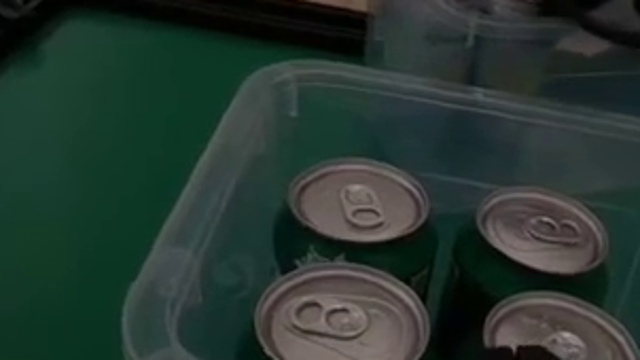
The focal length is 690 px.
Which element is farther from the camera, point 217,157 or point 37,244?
point 37,244

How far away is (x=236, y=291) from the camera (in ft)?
0.744

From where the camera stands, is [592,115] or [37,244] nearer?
[592,115]

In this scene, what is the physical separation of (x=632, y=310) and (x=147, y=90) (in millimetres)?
412

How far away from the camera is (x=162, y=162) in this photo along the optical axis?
502 millimetres

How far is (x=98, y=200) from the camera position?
0.461 meters

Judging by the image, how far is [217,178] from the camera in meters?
0.230

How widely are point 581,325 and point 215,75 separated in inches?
17.87

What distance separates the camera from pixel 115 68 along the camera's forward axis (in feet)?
1.987

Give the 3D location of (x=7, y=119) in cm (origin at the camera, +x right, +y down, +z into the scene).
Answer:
(-21.3, -3.9, 53.0)

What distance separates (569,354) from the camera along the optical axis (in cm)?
20.9

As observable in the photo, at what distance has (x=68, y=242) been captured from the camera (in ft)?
1.395

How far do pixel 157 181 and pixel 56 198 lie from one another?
0.061 metres

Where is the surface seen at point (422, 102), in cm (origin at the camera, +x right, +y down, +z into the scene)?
(4.5, -3.3, 29.9)

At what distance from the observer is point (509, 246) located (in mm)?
253

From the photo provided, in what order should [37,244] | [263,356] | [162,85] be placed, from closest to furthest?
[263,356]
[37,244]
[162,85]

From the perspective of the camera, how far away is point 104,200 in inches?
18.19

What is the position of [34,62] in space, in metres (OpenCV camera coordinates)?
(-0.219, -0.089, 0.601)

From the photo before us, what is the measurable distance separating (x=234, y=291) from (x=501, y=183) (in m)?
0.144

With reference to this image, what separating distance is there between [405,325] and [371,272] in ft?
0.076

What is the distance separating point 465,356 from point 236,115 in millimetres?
121

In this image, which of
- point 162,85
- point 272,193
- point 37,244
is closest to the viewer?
point 272,193

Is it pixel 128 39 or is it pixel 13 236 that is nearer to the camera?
pixel 13 236
